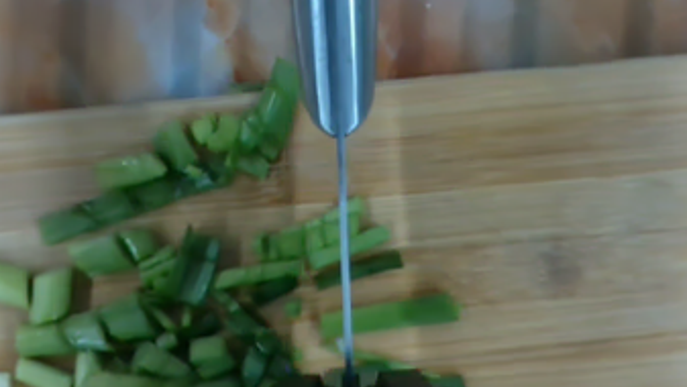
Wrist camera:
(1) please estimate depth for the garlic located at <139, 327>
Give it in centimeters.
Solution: 31.0 centimeters
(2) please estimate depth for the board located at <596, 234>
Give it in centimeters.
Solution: 31.5 centimeters
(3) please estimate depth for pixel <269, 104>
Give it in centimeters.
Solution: 30.8 centimeters
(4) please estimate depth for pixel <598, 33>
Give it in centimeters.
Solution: 32.4 centimeters
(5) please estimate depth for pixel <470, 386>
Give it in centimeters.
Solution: 32.1 centimeters
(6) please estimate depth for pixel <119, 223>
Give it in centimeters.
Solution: 31.6 centimeters
